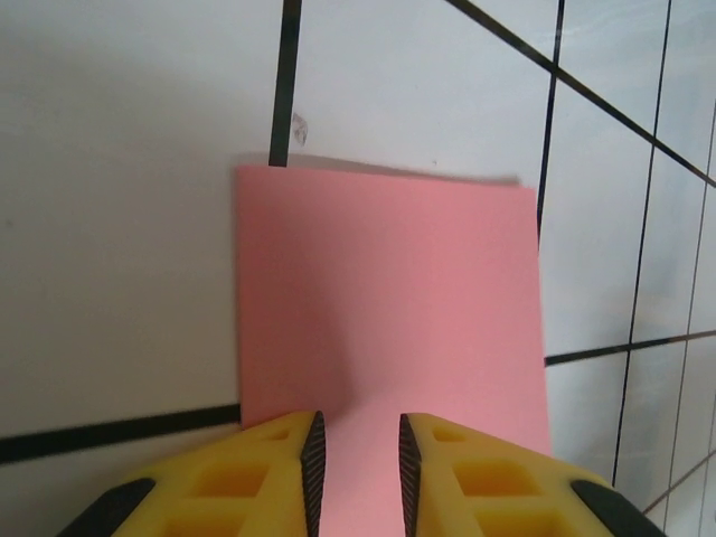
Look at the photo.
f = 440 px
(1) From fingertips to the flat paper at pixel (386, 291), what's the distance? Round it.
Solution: 3cm
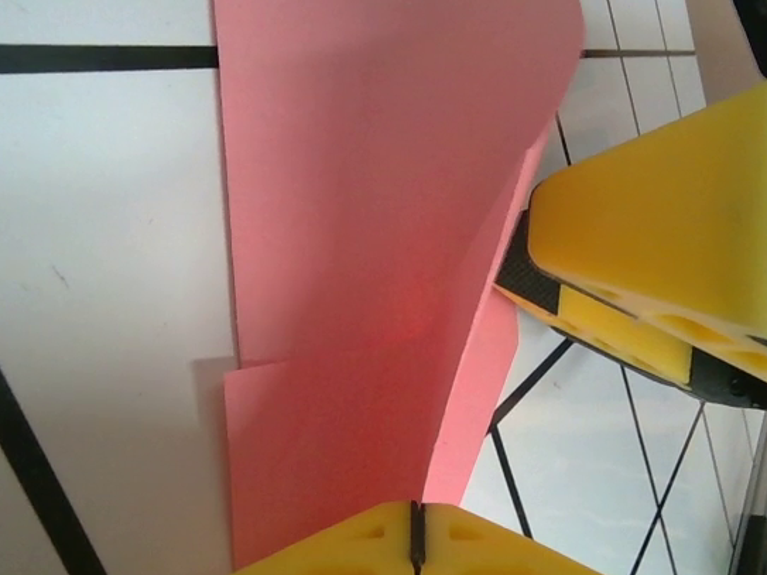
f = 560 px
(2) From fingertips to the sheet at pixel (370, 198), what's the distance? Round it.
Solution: 7cm
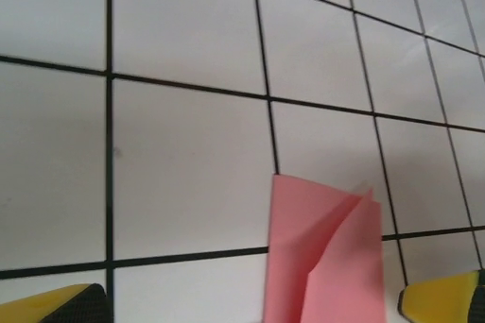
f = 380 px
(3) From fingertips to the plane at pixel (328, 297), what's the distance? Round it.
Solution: 15cm
